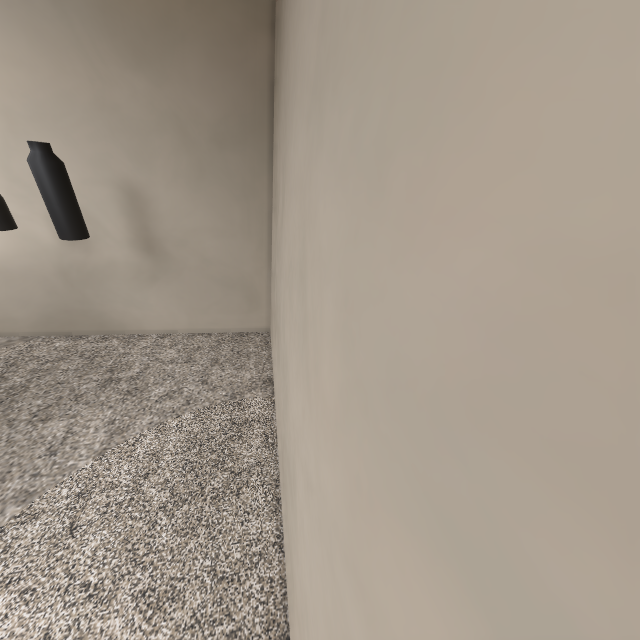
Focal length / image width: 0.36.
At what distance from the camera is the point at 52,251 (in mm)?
1404

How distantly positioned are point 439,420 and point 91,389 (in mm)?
1795

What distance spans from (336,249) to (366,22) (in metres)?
0.158

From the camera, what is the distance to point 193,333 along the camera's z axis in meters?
1.844

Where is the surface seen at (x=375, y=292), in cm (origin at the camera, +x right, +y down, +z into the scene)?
(3.7, -1.8, 16.8)

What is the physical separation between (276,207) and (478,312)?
1197 millimetres

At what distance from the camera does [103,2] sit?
0.993 m

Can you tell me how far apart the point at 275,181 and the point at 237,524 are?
1.431 metres

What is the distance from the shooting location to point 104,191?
1308 millimetres

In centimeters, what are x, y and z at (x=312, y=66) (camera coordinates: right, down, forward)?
(-1.1, -35.6, 35.7)

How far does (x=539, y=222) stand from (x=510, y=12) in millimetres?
67

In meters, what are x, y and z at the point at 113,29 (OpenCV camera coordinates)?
(-0.841, -1.183, 1.034)

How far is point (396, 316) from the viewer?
142 millimetres

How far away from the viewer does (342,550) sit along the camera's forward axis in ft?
0.793

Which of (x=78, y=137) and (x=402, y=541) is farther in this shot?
(x=78, y=137)

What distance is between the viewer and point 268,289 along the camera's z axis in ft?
5.838

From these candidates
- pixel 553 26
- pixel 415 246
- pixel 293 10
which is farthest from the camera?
pixel 293 10

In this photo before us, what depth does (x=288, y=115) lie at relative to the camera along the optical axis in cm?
65.0

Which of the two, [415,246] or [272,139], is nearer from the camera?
[415,246]

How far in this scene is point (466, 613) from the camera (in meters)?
0.095

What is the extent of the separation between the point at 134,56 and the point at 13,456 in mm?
1741

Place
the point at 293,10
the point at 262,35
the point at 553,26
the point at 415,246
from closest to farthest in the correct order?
1. the point at 553,26
2. the point at 415,246
3. the point at 293,10
4. the point at 262,35
